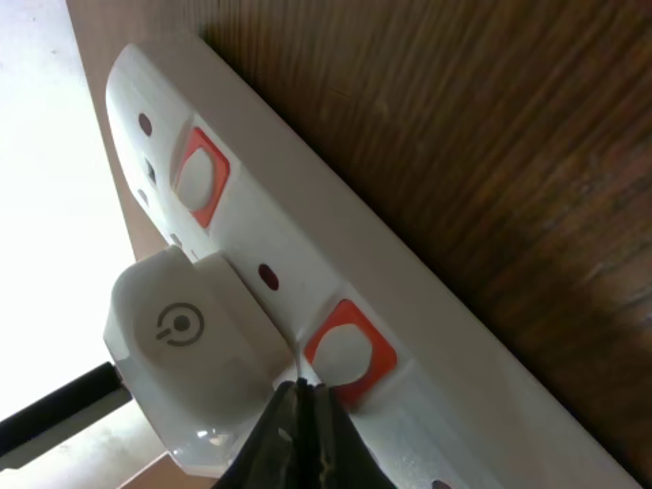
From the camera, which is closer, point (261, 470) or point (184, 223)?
point (261, 470)

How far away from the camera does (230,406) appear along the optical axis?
83mm

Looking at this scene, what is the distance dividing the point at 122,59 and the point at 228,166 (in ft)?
0.150

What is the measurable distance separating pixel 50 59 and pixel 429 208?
22.1 cm

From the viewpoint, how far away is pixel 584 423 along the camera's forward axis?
81 mm

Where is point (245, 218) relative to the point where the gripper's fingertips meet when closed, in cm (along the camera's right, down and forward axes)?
(-1.3, -4.0, 0.2)

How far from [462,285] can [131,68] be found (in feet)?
0.313

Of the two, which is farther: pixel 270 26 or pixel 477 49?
pixel 270 26

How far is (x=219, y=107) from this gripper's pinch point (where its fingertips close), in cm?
7.0

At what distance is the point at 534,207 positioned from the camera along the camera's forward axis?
69mm

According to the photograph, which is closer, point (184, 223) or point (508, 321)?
point (508, 321)

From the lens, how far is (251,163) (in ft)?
0.311

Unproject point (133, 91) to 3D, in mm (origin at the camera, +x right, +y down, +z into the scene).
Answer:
(-50, -39, 111)

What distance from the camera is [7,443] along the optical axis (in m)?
0.083

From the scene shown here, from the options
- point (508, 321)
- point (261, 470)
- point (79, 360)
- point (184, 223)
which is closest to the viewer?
point (261, 470)

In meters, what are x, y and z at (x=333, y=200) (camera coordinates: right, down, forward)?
(0.001, -0.009, 0.094)

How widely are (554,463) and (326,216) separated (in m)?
0.058

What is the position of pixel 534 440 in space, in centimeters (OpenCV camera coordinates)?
(3.5, 3.3, 7.5)

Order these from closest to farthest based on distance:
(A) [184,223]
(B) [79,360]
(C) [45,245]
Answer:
(A) [184,223] → (C) [45,245] → (B) [79,360]

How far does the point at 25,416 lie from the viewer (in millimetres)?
86

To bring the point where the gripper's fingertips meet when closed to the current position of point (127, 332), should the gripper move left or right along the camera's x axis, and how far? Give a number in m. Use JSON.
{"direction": "left", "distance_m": 0.034}

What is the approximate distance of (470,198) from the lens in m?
0.077

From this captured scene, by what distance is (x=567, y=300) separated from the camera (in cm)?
7.2

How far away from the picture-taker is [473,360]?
81 mm

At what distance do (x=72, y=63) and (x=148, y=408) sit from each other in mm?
210

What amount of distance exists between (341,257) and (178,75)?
6.1cm

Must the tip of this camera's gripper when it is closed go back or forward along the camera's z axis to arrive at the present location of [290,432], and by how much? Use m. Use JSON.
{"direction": "back", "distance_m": 0.026}
